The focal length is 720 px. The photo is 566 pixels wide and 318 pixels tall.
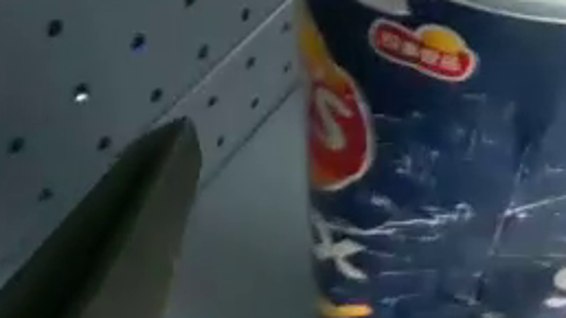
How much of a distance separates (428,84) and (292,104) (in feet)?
0.819

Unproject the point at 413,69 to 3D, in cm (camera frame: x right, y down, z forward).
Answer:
(1.7, -1.2, 9.3)

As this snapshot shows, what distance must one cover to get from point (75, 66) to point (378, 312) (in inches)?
5.10

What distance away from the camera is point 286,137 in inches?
12.97

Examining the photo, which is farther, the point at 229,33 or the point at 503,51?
the point at 229,33

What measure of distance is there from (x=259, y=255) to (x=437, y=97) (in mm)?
203

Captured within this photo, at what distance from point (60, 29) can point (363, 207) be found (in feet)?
0.428

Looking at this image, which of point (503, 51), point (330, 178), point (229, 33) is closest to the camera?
point (503, 51)

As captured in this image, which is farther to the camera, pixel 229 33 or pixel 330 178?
pixel 229 33

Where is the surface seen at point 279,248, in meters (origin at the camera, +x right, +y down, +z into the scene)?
(-0.001, 0.036, 0.291)

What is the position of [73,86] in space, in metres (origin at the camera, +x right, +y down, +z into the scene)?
(-0.061, -0.021, 0.233)

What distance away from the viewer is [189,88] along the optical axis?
0.919ft

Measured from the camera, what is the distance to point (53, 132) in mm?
236

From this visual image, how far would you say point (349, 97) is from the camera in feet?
0.347

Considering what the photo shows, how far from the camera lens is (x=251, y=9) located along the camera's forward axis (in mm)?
292

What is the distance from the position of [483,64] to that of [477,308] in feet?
0.209

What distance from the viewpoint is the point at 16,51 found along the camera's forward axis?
211mm

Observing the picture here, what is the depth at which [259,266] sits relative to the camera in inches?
11.30

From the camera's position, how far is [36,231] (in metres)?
0.247

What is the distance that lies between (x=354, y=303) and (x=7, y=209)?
127 millimetres

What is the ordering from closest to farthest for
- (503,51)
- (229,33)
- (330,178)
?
(503,51)
(330,178)
(229,33)

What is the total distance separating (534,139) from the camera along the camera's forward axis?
0.095 m

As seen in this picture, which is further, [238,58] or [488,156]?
[238,58]
